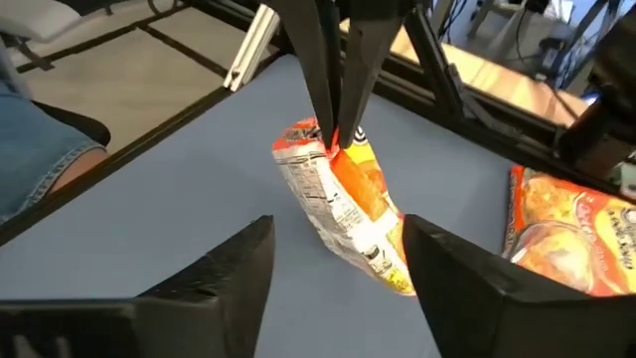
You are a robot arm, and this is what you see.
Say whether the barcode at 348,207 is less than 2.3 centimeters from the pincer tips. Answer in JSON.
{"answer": false}

